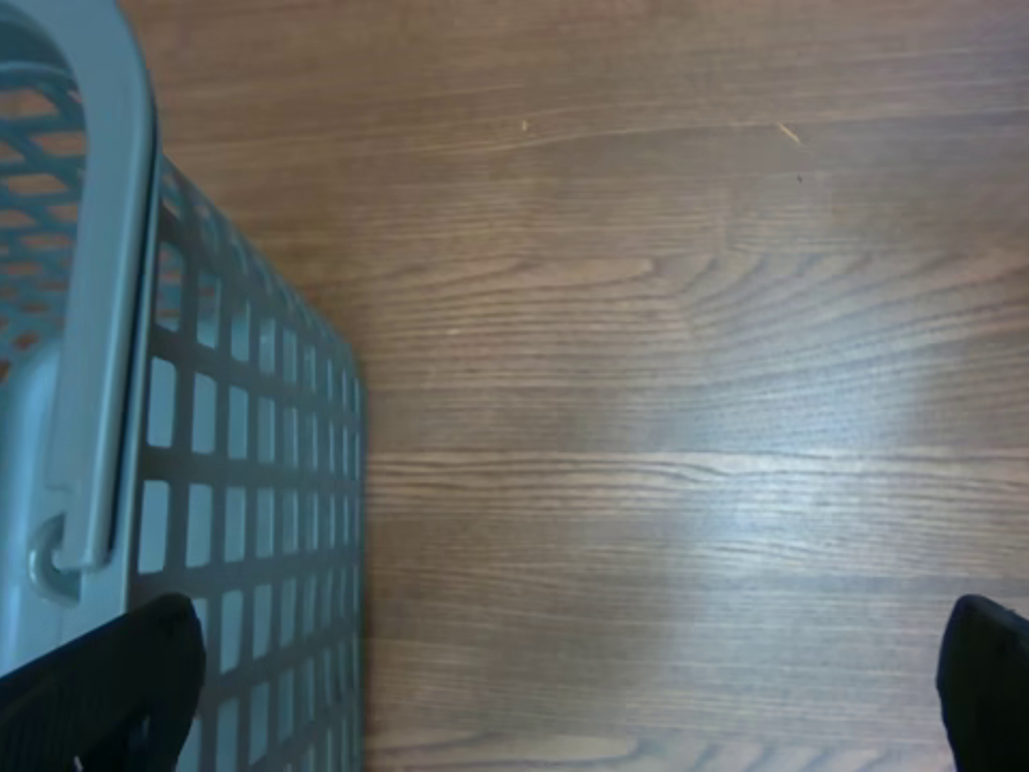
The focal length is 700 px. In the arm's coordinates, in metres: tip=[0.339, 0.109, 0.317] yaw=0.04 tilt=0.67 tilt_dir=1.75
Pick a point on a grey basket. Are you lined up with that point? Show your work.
Grey basket: at (116, 389)
Spot straight below the gripper: (618, 556)
Gap right in the image ≈ -0.105 m
Gap up in the image ≈ 0.044 m
Image right, in the arm's axes = (cos(yaw), sin(yaw)) = (cos(0.04), sin(0.04)) = (0.999, 0.040)
Image up, in the arm's axes = (-sin(yaw), cos(yaw)) = (-0.040, 0.999)
Move = gap right · image right + gap up · image up = -0.105 · (0.999, 0.040) + 0.044 · (-0.040, 0.999) = (-0.107, 0.040) m
Goal = tip + move = (0.339, 0.109) + (-0.107, 0.040) = (0.232, 0.149) m
Distance to move = √((-0.107)² + 0.040²) = 0.114 m
Lined up (within 0.02 m)? 0.114 ≥ 0.02, so no
